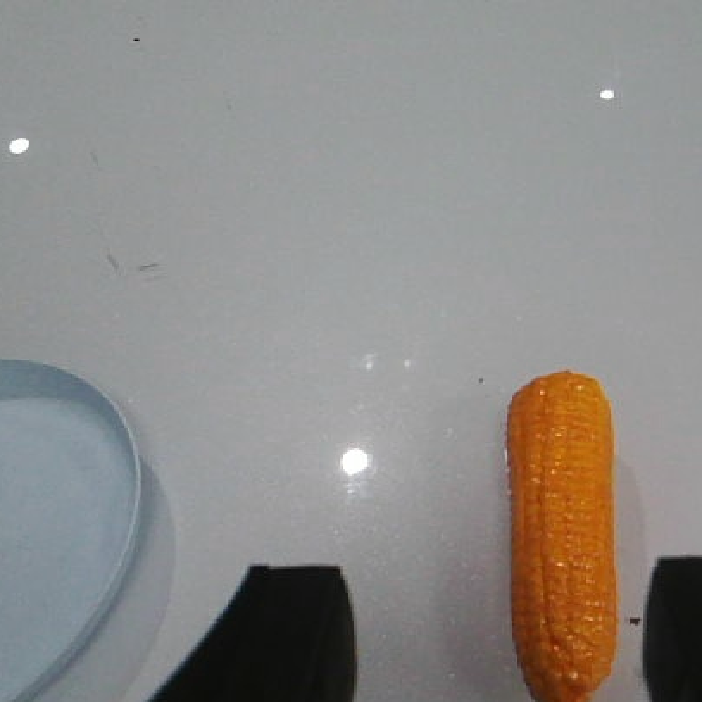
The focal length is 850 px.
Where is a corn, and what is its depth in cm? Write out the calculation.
Location: (559, 414)
Edge pixels: (513, 547), (613, 545)
Apparent size = √((613 - 513)² + (547 - 545)²) = 100 px
Real size ≈ 3.7 cm
Depth = focal length · real size / apparent size = 850 · 3.7 / 100 = 31.4 cm
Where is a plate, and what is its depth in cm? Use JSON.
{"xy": [33, 452], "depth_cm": 40.0}
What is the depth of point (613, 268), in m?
0.433
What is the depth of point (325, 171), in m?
0.495
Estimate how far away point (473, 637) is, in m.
0.334
